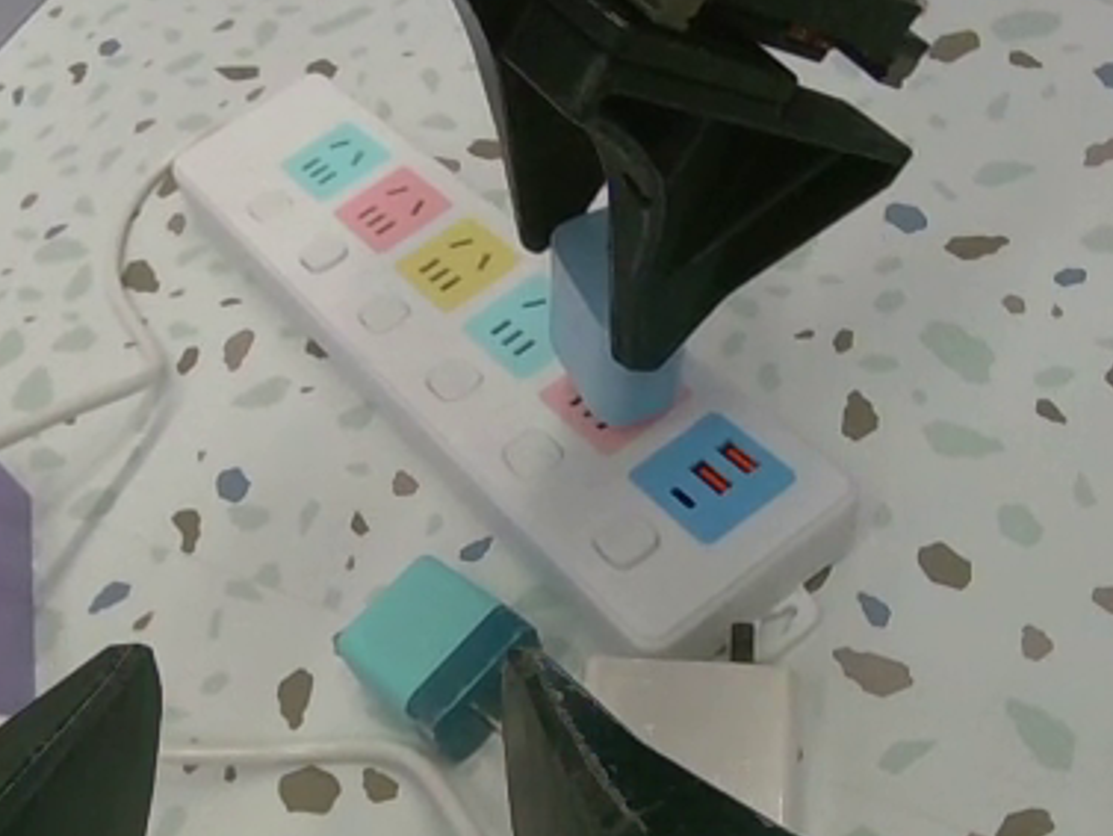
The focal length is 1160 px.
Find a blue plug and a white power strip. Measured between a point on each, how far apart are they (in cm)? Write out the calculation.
Blue plug: pixel (435, 636), depth: about 32.0 cm
White power strip: pixel (683, 518), depth: about 31.8 cm
Difference across the image: about 7.6 cm
Depth difference = 32.0 - 31.8 = 0.2 cm
Distance = sqrt(difference across the image^2 + depth difference^2) = sqrt(7.6^2 + 0.2^2) = 7.6 cm
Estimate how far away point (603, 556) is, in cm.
31.7
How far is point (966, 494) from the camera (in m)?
0.333
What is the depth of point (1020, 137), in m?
0.407
